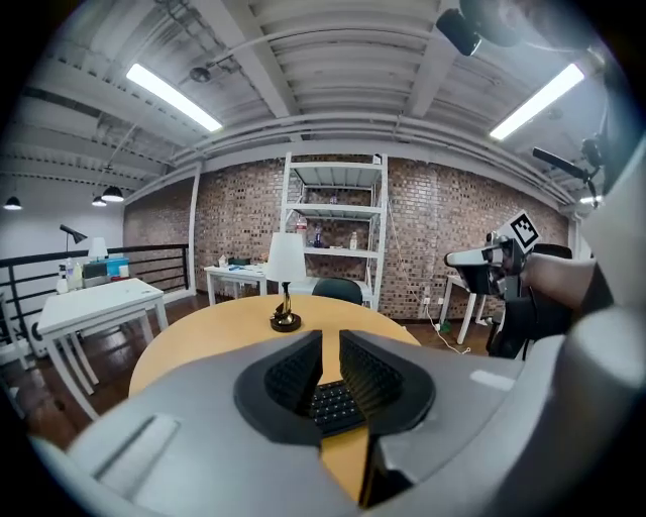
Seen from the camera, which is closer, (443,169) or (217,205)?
(443,169)

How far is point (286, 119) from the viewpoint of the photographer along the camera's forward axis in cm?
147.7

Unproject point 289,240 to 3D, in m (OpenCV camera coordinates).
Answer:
(-0.138, -0.054, 0.543)

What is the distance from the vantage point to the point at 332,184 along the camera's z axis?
1907 millimetres

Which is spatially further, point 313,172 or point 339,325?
point 313,172

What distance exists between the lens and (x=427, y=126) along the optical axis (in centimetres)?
131.2

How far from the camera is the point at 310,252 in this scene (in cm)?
145.1

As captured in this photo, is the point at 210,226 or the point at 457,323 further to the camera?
the point at 210,226

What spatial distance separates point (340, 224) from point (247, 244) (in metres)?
1.476

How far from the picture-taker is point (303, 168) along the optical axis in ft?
4.712

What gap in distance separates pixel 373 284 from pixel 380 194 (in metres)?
1.238

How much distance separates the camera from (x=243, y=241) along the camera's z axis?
225.8 cm

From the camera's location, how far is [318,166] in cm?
138.6

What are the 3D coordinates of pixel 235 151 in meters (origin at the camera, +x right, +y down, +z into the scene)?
(-1.633, -1.849, 2.172)

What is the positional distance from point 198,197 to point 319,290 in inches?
117.40

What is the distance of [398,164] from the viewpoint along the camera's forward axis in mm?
1862

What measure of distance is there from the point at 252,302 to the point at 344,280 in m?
0.786

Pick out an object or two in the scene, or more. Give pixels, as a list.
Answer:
- keyboard (333,405)
